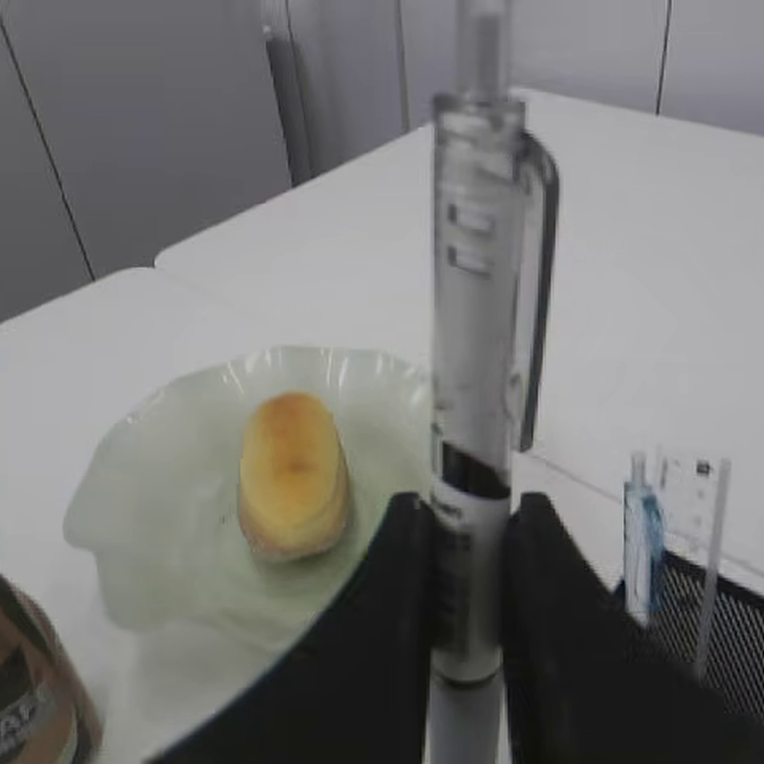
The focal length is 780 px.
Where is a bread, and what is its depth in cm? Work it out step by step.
Pixel: (295, 476)
Endpoints: (241, 476), (347, 476)
Size in pixels = 347 - 241 = 106 px
Real size ≈ 5.6 cm
Distance from the camera = focal length * real size / size in pixels = 780 * 5.6 / 106 = 41.2 cm
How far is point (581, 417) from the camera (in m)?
0.540
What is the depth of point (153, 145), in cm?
130.5
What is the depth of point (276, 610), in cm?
41.8
